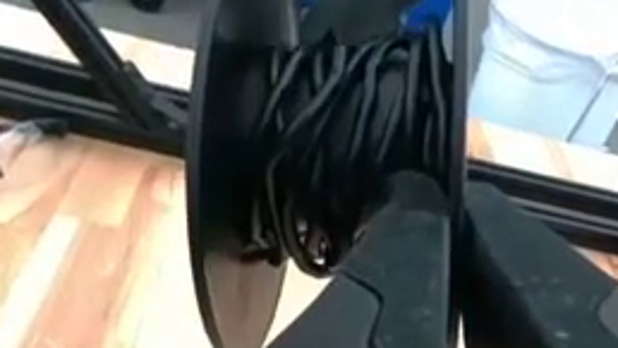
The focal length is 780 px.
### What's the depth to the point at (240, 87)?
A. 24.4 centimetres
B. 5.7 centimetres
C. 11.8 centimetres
C

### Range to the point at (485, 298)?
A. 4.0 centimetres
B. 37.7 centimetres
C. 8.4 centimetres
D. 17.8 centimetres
C

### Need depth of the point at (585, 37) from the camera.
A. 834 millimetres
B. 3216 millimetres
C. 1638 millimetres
C

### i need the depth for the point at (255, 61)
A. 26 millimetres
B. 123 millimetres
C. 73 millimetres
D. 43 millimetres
B

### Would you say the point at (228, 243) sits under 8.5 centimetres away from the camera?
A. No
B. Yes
A

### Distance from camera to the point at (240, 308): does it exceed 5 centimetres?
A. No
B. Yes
B

